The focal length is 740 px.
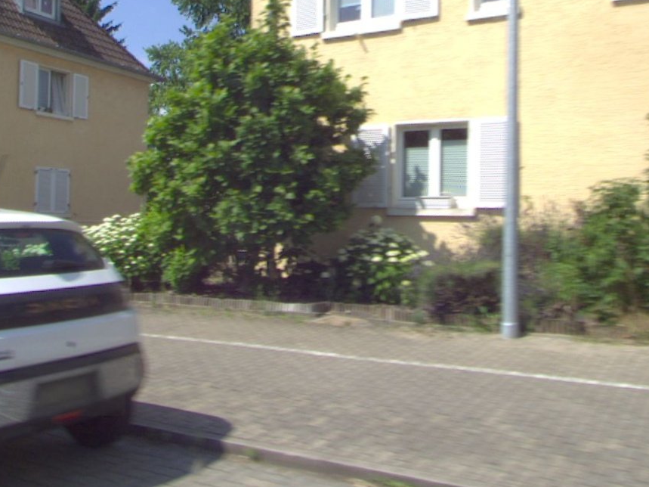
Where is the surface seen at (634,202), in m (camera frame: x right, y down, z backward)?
(3.42, -0.45, -8.29)

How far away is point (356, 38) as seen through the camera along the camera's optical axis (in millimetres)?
12370

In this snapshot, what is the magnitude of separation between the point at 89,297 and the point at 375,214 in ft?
28.0

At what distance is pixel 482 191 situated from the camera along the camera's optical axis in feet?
37.1

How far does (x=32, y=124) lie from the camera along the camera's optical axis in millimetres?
21403

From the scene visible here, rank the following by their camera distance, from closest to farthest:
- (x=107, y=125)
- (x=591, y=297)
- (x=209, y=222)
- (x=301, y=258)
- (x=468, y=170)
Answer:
(x=591, y=297) < (x=209, y=222) < (x=468, y=170) < (x=301, y=258) < (x=107, y=125)

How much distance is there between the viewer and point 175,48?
168 feet

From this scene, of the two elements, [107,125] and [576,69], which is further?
[107,125]

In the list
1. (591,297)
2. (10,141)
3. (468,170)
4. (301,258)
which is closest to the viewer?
(591,297)

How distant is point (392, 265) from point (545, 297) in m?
2.55

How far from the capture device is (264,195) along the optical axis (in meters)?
10.4

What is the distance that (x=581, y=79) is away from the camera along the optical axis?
10567 millimetres

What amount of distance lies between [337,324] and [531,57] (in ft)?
16.1

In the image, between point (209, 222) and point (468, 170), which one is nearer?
point (209, 222)

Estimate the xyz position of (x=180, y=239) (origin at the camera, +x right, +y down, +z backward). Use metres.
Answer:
(-2.08, -0.06, -10.72)

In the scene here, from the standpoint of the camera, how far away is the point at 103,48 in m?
24.3

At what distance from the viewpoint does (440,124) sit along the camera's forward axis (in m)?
11.8

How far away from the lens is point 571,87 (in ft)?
34.9

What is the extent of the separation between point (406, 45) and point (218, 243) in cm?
436

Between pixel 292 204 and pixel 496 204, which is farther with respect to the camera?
pixel 292 204

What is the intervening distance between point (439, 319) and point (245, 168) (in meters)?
3.28

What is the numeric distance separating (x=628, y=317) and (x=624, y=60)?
3.81m

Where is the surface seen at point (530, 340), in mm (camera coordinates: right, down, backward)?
(2263, 1023, -8289)
